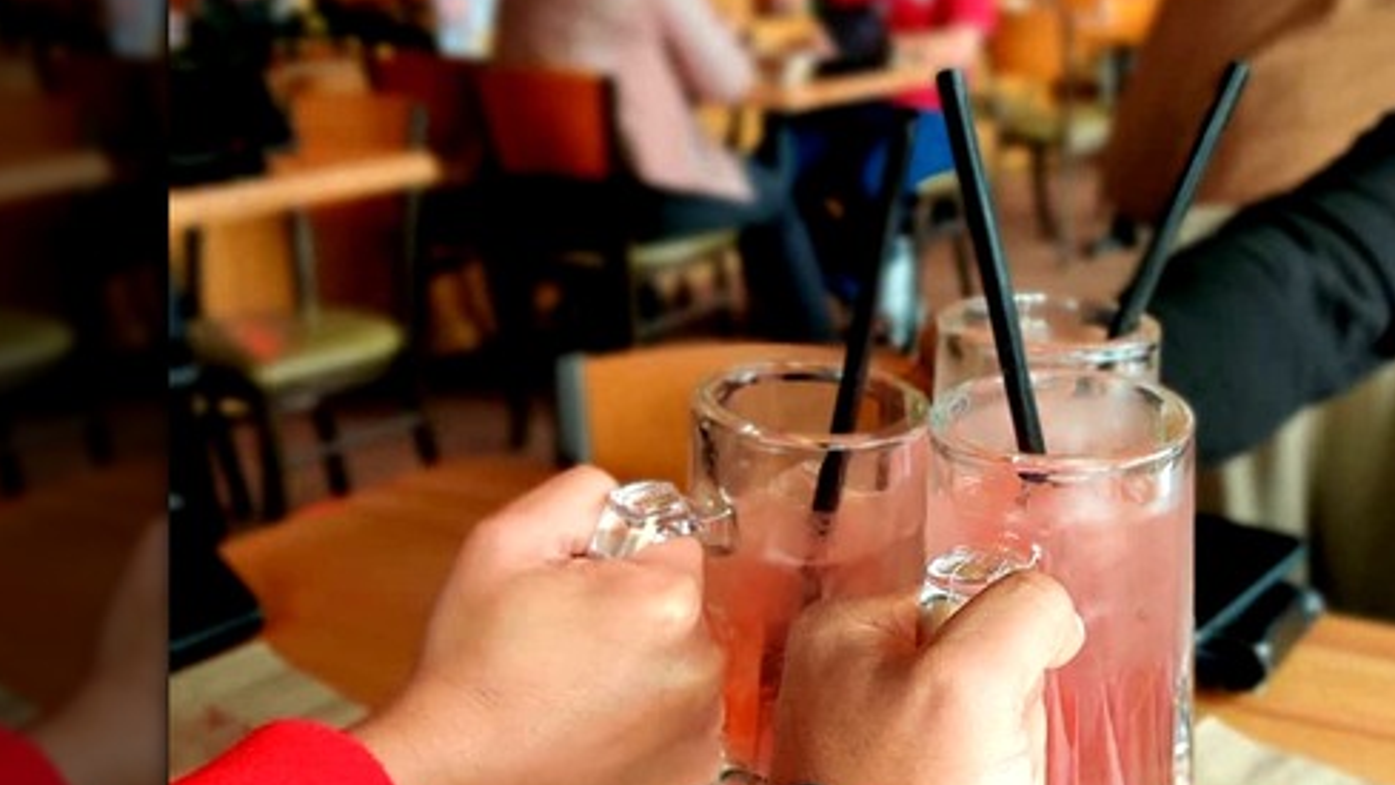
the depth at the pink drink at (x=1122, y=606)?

It's 0.698 m away.

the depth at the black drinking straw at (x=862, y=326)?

It's 0.749 m away.

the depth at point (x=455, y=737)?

It's 0.732 m away.

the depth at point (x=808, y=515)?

It's 0.737 m away.

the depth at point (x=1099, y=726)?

It's 0.705 m away.

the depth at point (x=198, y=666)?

It's 0.947 m away.

